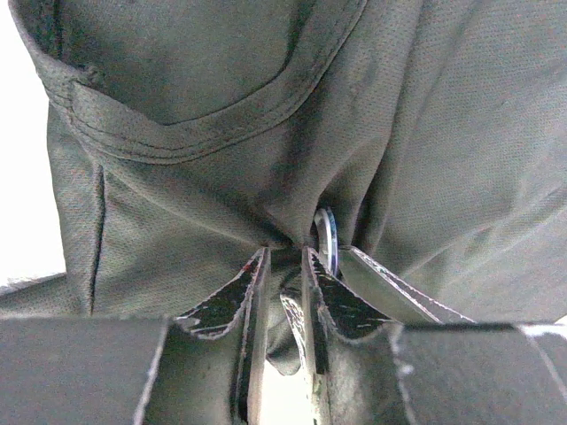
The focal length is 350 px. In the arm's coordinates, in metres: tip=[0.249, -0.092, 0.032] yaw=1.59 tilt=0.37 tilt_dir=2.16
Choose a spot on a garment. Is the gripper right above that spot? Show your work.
Garment: pixel (209, 121)
Where the gripper would land: (275, 237)
Error right in the picture ≈ -0.021 m
Error up in the picture ≈ 0.055 m
Picture right, in the arm's axes = (cos(yaw), sin(yaw)) = (cos(1.59), sin(1.59)) = (-0.019, 1.000)
Picture up, in the arm's axes = (-sin(yaw), cos(yaw)) = (-1.000, -0.019)
Move = error right × picture right + error up × picture up = -0.021 × (-0.019, 1.000) + 0.055 × (-1.000, -0.019) = (-0.055, -0.022) m
New position = tip + move = (0.249, -0.092) + (-0.055, -0.022) = (0.194, -0.114) m
Length of the move = √((-0.055)² + (-0.022)²) = 0.059 m
Lined up (within 0.02 m)? 0.059 ≥ 0.02, so no
